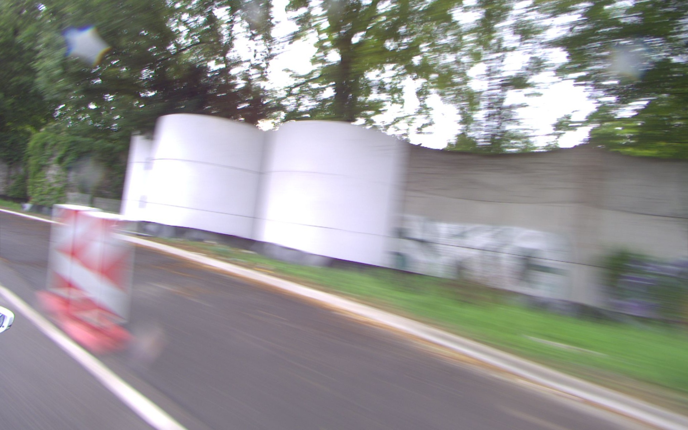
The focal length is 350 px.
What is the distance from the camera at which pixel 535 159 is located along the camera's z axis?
34.4 ft

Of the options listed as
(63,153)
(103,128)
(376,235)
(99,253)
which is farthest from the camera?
(103,128)

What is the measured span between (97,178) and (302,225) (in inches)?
584

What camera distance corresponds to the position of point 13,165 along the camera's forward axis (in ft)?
74.1

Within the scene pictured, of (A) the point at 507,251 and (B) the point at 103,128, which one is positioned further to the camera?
(B) the point at 103,128

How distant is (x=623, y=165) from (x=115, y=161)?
22349mm

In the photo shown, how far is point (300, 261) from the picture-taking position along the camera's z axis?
8952 millimetres

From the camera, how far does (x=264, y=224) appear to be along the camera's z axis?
11.6 metres

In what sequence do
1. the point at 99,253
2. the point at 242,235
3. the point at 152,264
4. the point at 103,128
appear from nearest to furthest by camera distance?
the point at 99,253 < the point at 152,264 < the point at 242,235 < the point at 103,128

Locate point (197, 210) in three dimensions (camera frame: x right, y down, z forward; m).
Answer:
(-4.89, -0.45, 11.71)

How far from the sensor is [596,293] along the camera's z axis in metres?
9.29

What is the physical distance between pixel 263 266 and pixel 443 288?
4.17 m

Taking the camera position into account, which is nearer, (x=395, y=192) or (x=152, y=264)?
(x=152, y=264)

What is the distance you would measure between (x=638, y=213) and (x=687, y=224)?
3.55 ft

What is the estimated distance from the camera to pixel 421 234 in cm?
1149

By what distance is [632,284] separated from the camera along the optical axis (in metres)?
9.38

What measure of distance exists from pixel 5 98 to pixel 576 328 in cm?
3129

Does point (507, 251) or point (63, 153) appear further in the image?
point (63, 153)

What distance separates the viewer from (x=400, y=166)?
432 inches

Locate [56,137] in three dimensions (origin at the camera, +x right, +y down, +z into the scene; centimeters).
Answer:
(-1516, -437, 1853)

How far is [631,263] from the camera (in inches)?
367

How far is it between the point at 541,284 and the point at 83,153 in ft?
71.2

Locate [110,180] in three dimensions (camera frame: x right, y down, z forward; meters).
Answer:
(-12.88, -2.34, 19.34)
